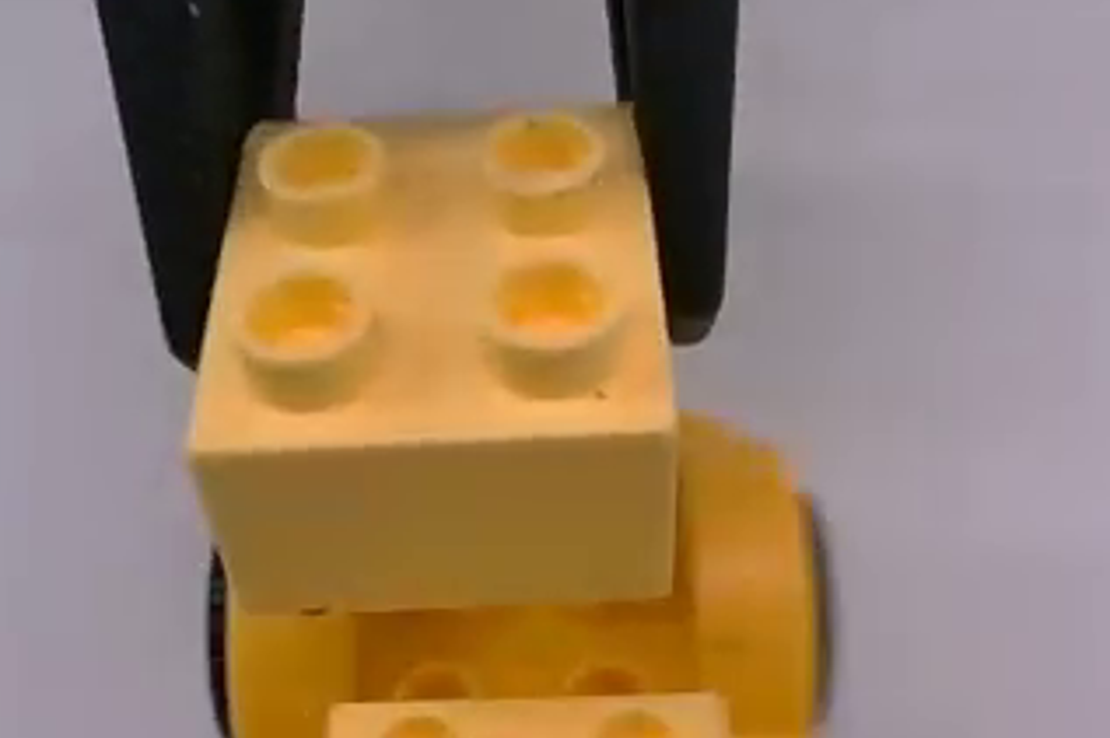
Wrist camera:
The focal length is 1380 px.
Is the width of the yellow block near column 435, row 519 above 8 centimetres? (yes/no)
No
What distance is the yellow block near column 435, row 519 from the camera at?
Around 0.09 metres
